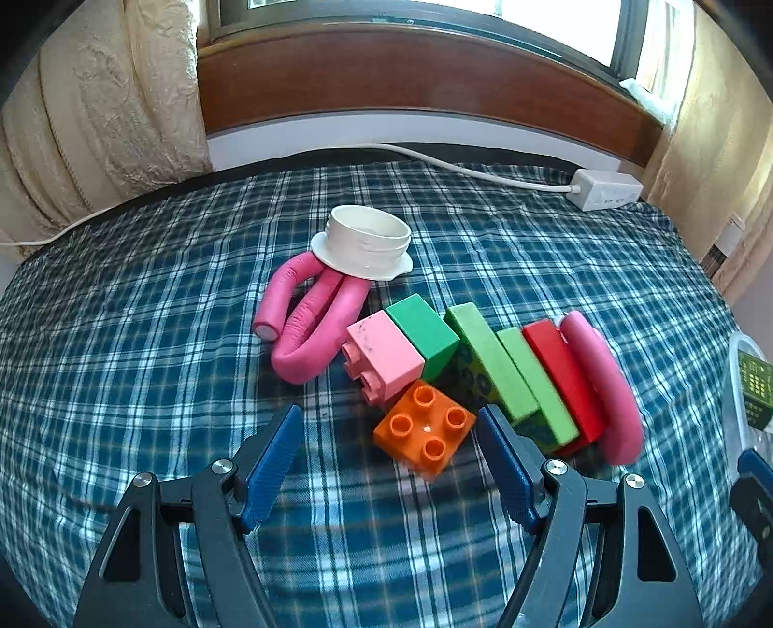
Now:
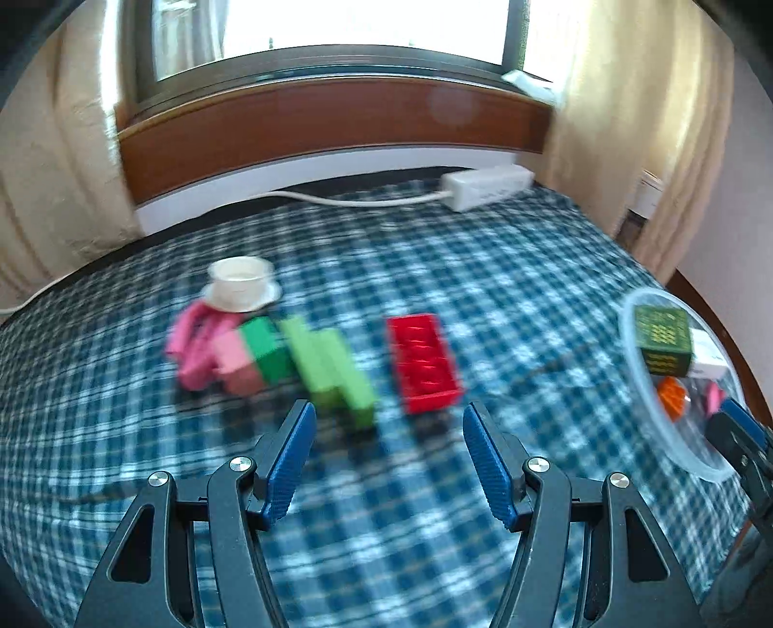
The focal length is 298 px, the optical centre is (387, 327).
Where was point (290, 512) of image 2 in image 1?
[436, 568]
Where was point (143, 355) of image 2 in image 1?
[206, 317]
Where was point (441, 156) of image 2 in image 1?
[554, 147]
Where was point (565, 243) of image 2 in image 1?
[674, 269]
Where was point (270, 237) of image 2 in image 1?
[385, 193]
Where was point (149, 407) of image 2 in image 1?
[210, 397]
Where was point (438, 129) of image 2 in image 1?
[560, 118]
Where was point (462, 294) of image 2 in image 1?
[608, 306]
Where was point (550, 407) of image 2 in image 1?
[678, 443]
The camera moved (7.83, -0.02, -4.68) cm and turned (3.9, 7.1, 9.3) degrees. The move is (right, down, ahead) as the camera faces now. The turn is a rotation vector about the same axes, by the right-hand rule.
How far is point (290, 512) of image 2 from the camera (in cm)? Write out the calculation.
In image 1: (436, 568)
Lens distortion: too large to triangulate
Depth ≈ 13.4 cm
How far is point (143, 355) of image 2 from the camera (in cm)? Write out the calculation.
In image 1: (206, 317)
Lens distortion: too large to triangulate
Depth ≈ 19.0 cm
